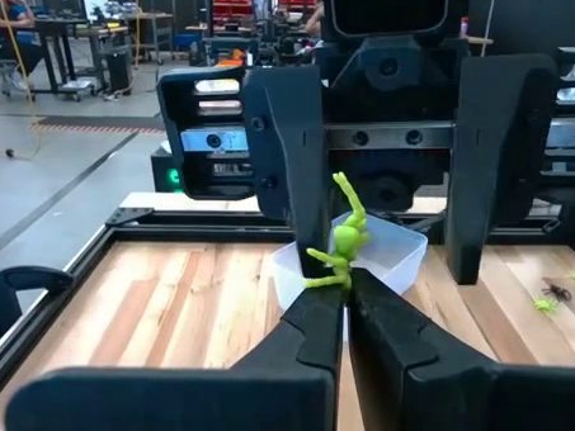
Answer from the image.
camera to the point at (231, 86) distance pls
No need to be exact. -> The depth is 173 mm.
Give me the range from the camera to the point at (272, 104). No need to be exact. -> It's about 140 mm away.
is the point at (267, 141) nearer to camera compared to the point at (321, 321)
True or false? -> false
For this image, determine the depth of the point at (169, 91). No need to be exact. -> It's 171 mm away.
